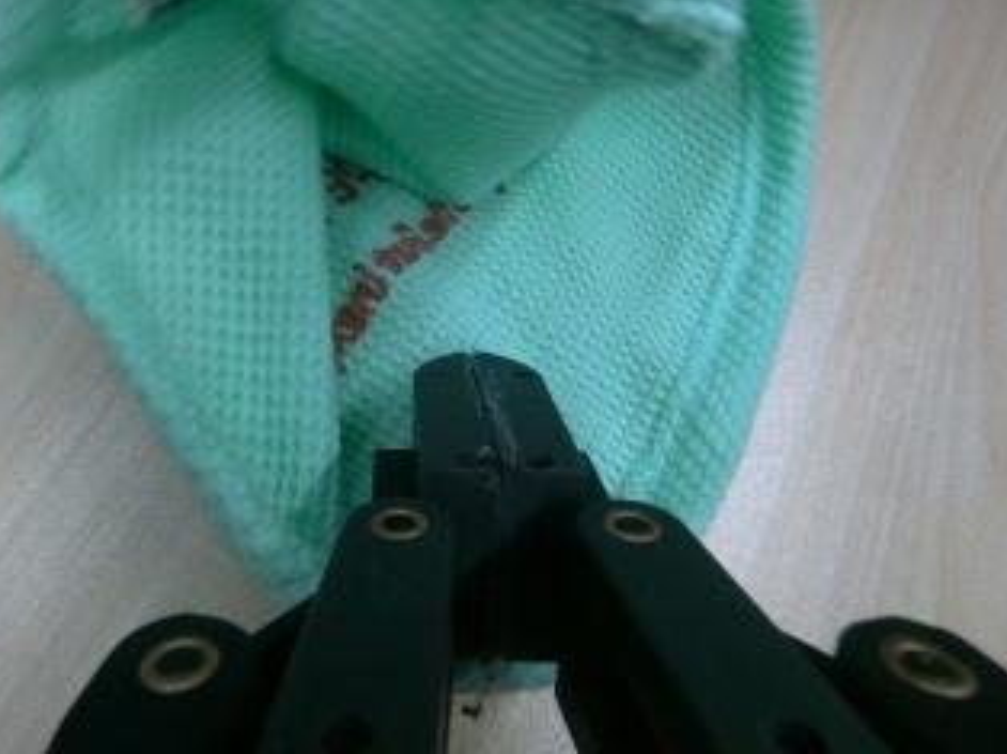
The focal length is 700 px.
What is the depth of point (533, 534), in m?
0.075
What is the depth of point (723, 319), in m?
0.105
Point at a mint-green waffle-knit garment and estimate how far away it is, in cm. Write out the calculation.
Position in the image: (338, 181)
Edge pixels: (68, 288), (790, 288)
Apparent size = 790 - 68 = 722 px
Actual size: about 10.6 cm
Distance from the camera = focal length * actual size / apparent size = 700 * 10.6 / 722 = 10.3 cm
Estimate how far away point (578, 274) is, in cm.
10.6
